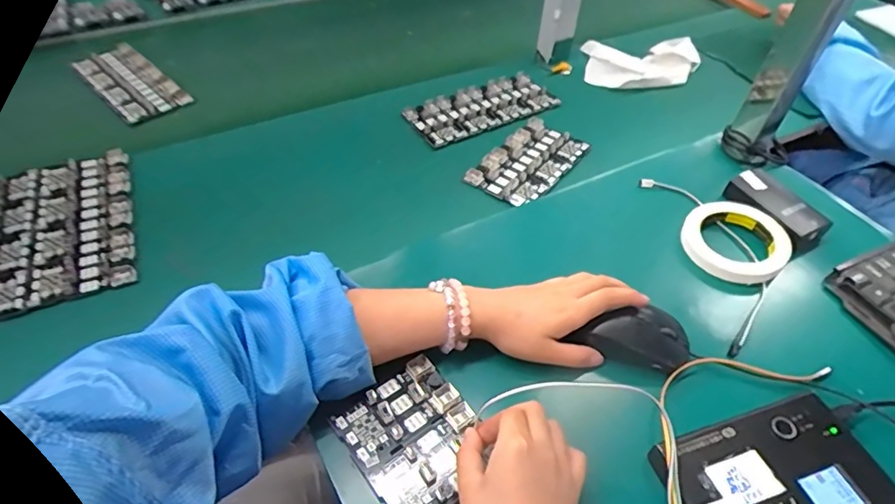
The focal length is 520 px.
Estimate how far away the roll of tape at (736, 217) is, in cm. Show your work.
Endpoints: (680, 243), (791, 243)
True size ~ 12.0 cm
Size in pixels = 791 - 680 = 111 px
Distance from the camera = focal length * true size / size in pixels = 520 * 12.0 / 111 = 56.2 cm
